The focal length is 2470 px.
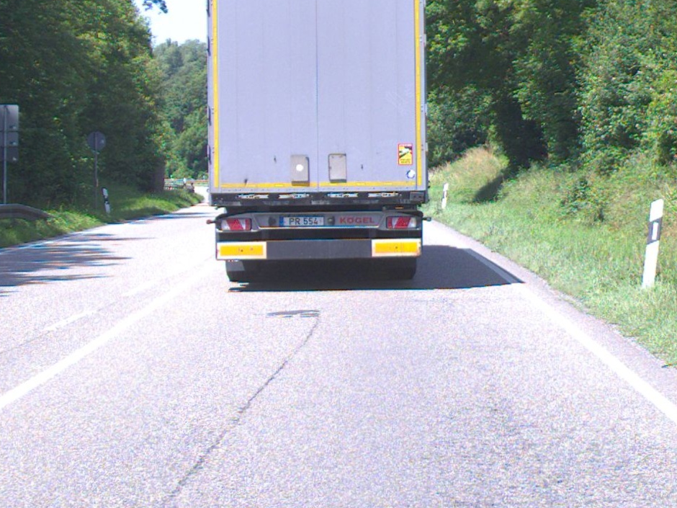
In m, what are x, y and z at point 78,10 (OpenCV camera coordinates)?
(-8.41, -7.82, 79.93)

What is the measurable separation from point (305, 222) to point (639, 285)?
4046 mm

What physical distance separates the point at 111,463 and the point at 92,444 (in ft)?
2.58

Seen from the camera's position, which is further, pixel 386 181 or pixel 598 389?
pixel 386 181

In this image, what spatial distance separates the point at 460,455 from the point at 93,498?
2454 mm

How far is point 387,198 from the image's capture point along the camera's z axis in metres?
27.9

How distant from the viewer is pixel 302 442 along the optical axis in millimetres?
13331

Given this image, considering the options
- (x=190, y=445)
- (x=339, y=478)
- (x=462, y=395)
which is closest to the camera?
(x=339, y=478)

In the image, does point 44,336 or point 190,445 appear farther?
point 44,336

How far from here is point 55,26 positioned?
7257cm

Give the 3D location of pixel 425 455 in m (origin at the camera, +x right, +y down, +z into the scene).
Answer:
(0.45, 1.03, 12.77)

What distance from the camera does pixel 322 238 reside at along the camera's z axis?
29.1 m

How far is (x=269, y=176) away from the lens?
27.8 metres

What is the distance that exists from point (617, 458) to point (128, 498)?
2.96 meters

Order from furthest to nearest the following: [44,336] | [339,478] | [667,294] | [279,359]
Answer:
[667,294] → [44,336] → [279,359] → [339,478]

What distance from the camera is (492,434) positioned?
13.8 meters

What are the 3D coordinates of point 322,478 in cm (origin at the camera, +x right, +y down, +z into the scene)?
(-8, 107, 1188)

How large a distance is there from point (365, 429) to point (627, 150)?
167 ft

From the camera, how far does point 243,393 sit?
1623 centimetres

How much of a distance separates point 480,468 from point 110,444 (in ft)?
6.96

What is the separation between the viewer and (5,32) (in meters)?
66.9

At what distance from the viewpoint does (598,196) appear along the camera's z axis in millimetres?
62585

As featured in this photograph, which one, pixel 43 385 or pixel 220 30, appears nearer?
pixel 43 385
